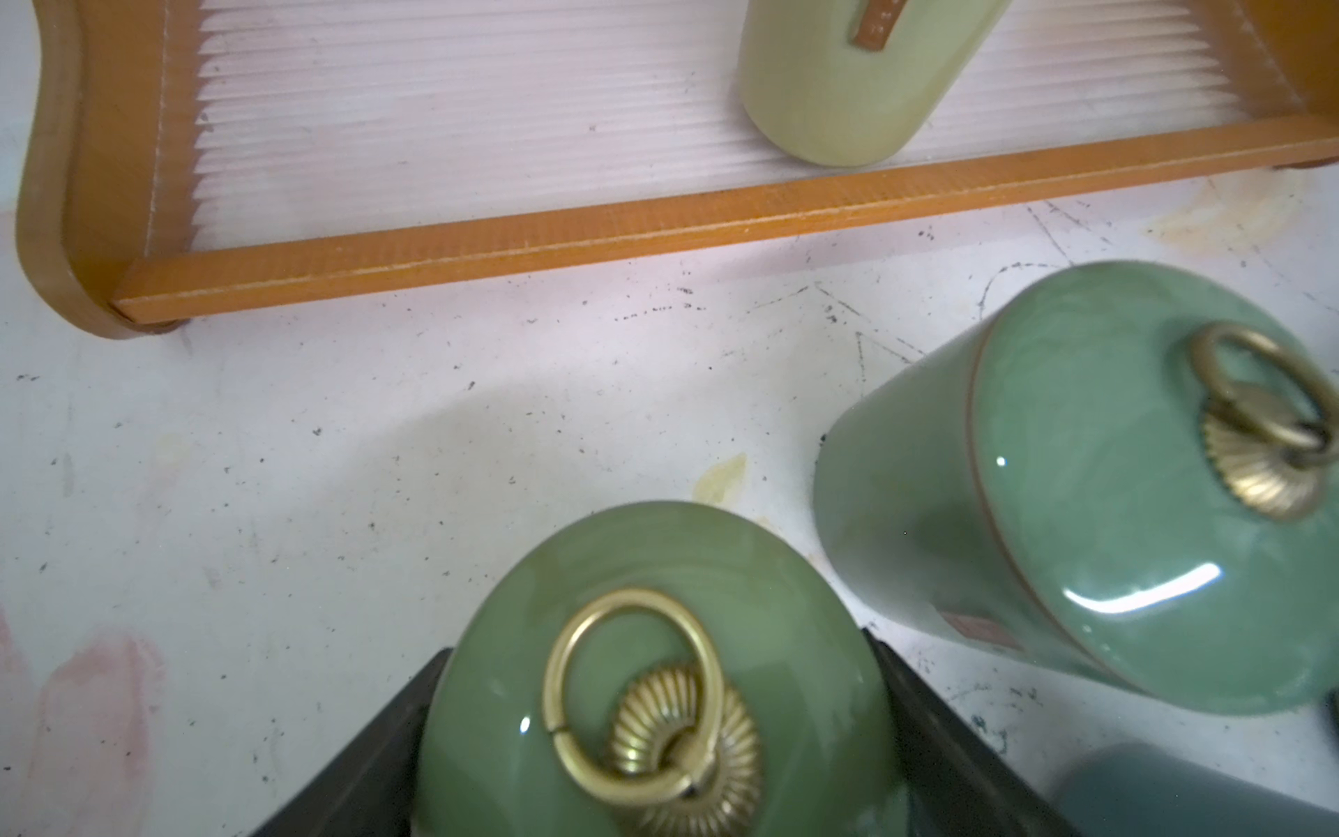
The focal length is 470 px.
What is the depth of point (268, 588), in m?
0.143
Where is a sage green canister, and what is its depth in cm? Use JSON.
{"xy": [662, 664], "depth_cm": 7.3}
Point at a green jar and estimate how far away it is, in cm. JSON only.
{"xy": [848, 68], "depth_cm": 14.4}
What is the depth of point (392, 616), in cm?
14.4
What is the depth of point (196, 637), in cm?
13.8
